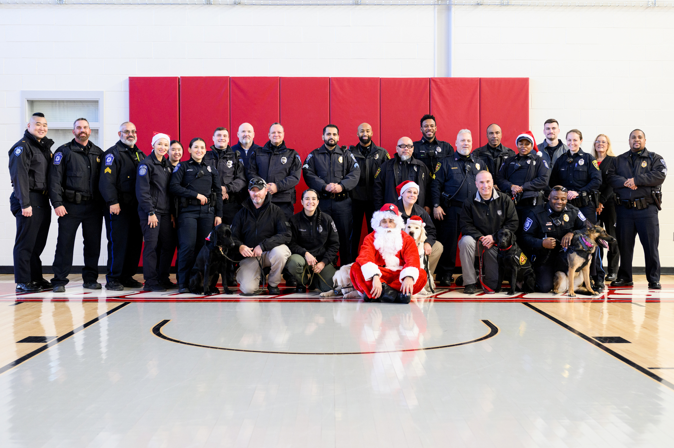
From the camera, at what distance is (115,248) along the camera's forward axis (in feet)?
17.7

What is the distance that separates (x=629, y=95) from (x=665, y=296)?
331 centimetres

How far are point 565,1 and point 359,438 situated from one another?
712 centimetres

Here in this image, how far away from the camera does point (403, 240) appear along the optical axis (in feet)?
15.6

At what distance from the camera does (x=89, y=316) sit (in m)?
4.01

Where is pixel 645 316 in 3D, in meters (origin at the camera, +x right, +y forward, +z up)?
(2.50, 4.05, -0.75)

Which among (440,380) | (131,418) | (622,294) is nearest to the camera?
(131,418)

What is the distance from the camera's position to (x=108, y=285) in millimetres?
5301

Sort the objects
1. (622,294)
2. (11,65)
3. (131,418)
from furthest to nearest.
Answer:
(11,65) → (622,294) → (131,418)

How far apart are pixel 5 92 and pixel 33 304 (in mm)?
3890

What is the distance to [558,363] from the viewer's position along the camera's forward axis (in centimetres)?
280

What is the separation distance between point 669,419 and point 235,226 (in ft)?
13.3

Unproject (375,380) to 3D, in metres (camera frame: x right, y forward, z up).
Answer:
(0.19, 2.52, -0.79)

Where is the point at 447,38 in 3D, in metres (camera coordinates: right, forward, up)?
(1.55, 7.05, 2.62)

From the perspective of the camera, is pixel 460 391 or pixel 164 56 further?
pixel 164 56

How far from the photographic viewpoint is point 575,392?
2371 mm

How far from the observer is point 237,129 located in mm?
6793

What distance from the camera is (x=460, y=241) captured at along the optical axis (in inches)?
213

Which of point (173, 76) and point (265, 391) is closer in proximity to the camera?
point (265, 391)

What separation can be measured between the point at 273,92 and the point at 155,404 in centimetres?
523

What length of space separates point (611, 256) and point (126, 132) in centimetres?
571

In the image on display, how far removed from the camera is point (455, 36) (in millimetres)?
6996

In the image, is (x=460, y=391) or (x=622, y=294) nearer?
(x=460, y=391)
